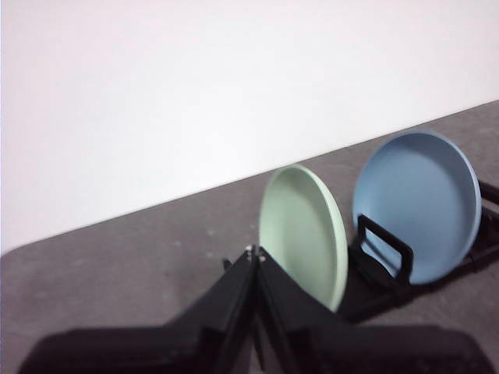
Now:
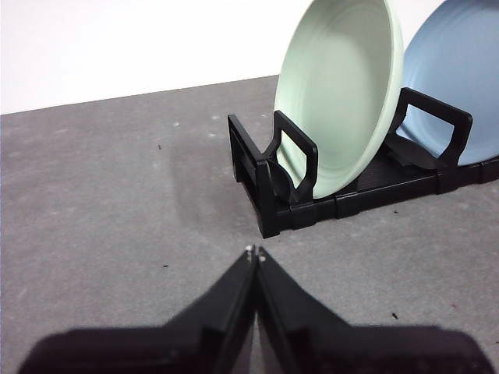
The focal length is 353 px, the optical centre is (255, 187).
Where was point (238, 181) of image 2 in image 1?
hidden
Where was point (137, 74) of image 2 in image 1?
[139, 192]
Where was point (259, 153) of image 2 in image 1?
hidden
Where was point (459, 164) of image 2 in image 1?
[411, 283]
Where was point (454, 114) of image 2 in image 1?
[399, 245]
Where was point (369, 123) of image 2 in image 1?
[332, 277]
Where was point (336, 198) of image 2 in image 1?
hidden
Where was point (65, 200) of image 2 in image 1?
hidden
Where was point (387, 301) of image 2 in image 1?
out of view
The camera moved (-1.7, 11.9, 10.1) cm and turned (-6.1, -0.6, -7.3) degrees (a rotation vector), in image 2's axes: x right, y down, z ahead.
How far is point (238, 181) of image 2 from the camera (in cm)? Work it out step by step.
In image 1: hidden, so can't triangulate
Estimated depth ≈ 41.4 cm
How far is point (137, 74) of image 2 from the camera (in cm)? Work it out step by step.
In image 1: (139, 192)
Lens distortion: small
Corrected for the turn = (139, 192) rotated by (6.1, 0.6, 7.3) degrees = (145, 140)
Disparity in y = 140 − 74 = 66 px
Pixels from centre = 140 − 187 = -47 px
Depth = (focal length × move down − pixels from centre × move ahead) ÷ disparity = (353 × 11.9 − (-47) × 10.1) ÷ 66 = (4200.7 − (-474.7)) ÷ 66 = 4675.4 ÷ 66 = 70.8 cm
